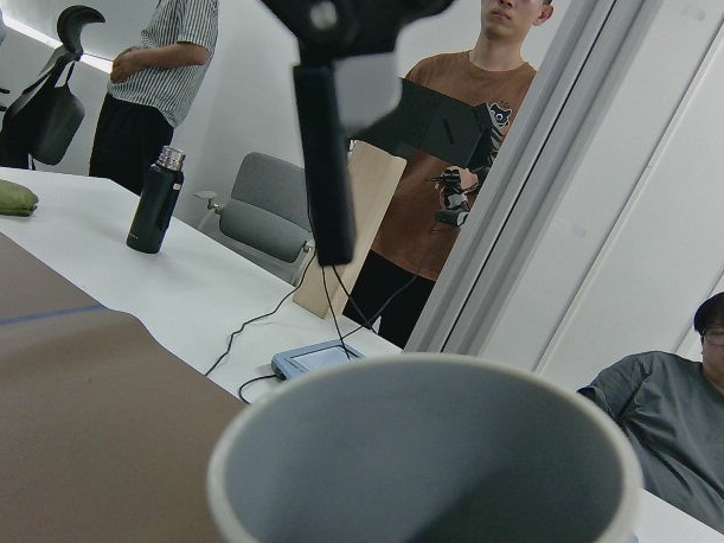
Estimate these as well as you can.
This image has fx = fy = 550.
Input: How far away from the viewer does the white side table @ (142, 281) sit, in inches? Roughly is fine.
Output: 41 inches.
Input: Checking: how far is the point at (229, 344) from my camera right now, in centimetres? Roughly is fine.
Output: Depth: 94 centimetres.
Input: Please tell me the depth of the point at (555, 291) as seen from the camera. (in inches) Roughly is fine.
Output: That's 89 inches.
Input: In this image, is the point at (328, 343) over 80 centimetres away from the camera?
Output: Yes.
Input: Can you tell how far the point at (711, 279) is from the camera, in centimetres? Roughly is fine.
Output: I'd say 205 centimetres.
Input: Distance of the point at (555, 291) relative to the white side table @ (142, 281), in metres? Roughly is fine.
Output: Roughly 1.73 metres in a straight line.
